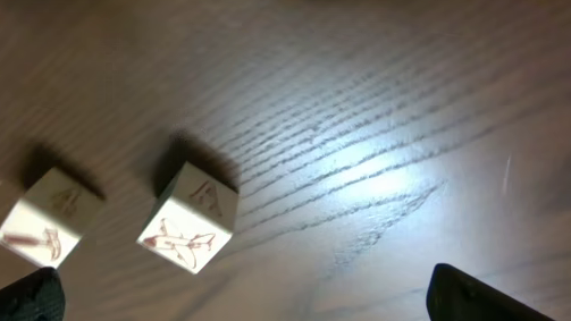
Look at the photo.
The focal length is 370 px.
[INFO] the block seen at (190, 225) side-to-side offset: left 19 millimeters
[INFO] the red aeroplane drawing seen at (169, 242) depth from viewpoint: 152 millimeters
[INFO] viewer distance to the block seen at (190, 225): 146 millimeters
[INFO] side offset the red aeroplane drawing seen at (169, 242): left 29 millimeters
